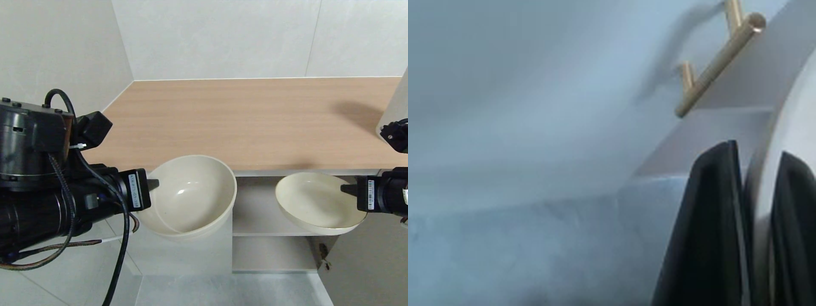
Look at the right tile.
Can you estimate how far the surface at (x=424, y=286) is from the gold door handle seen at (x=720, y=55)? Tell me briefly.
About 0.673 metres.

is the surface at (x=424, y=286) behind the gold door handle seen at (x=720, y=55) depth-wise
Yes

Distance from camera to the surface at (x=441, y=144): does it exceed 0.9 metres?
No

From where this photo was taken, how far away is the surface at (x=626, y=153)? Tell me briefly.
It's roughly 0.614 metres from the lens.

Give me the depth of the surface at (x=557, y=241). Tell me briefly.
Approximately 0.918 metres.

Report the depth value at the surface at (x=789, y=182). Tell me briefly.
Estimated at 0.097 metres.

Ranking the surface at (x=626, y=63) and the surface at (x=586, y=282) by distance from the camera, which comes out farther? Tell me briefly.
The farther one is the surface at (x=586, y=282).

